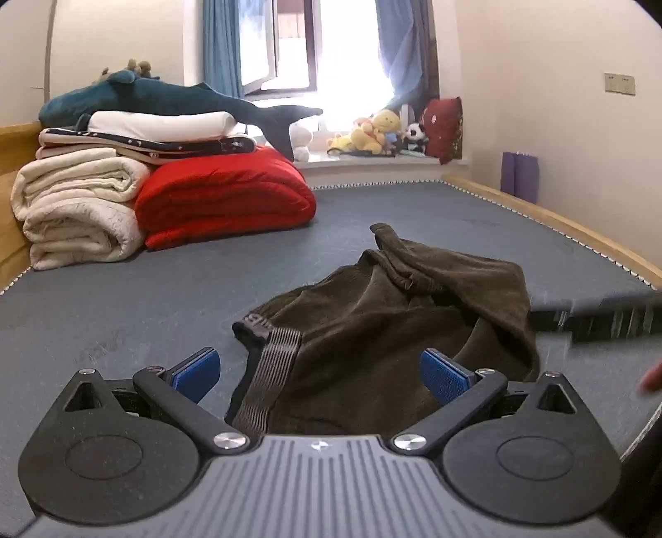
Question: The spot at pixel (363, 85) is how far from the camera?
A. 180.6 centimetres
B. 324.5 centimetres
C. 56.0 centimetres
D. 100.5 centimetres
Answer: A. 180.6 centimetres

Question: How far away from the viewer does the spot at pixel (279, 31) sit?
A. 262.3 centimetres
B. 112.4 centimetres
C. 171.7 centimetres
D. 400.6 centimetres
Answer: C. 171.7 centimetres

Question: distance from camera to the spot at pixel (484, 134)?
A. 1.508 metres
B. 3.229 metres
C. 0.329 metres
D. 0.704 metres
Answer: A. 1.508 metres

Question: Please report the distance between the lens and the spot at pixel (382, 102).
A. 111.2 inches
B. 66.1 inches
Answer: B. 66.1 inches

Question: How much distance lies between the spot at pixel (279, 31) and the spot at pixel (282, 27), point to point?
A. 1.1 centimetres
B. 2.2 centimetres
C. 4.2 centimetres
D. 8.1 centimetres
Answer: C. 4.2 centimetres

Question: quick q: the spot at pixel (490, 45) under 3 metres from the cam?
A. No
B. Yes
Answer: B. Yes

